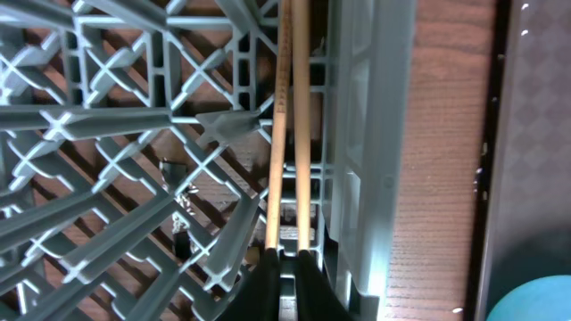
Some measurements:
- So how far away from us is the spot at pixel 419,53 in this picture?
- 0.173 m
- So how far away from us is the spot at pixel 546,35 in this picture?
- 0.166 m
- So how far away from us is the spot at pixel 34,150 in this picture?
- 0.170 m
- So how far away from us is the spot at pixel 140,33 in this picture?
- 0.169 m
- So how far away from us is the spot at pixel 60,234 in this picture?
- 0.190 m
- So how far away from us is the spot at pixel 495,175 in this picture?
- 0.182 m
